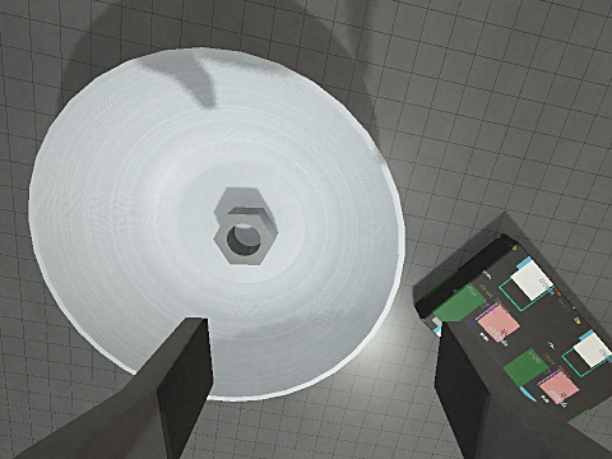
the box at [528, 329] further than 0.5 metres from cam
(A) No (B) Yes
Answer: (A) No
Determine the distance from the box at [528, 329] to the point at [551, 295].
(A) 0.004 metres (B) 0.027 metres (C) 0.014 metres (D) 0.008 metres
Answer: (B) 0.027 metres
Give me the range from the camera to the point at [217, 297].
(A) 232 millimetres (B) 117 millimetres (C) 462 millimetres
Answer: (A) 232 millimetres
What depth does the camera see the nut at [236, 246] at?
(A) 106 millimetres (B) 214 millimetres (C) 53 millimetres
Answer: (B) 214 millimetres
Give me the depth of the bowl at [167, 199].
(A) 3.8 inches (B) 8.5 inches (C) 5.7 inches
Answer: (B) 8.5 inches
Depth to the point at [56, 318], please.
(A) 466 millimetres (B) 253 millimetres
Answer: (B) 253 millimetres
